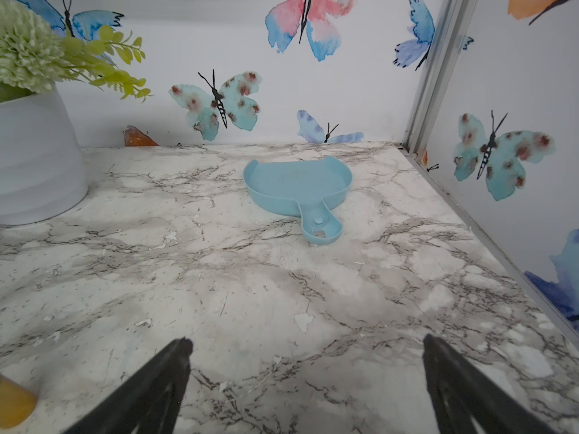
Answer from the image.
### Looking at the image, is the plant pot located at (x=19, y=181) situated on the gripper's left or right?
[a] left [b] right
a

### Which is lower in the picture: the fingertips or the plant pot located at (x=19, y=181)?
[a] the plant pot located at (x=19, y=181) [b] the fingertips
b

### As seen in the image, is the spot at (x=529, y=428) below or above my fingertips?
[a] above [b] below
b

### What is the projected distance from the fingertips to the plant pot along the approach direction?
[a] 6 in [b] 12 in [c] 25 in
a

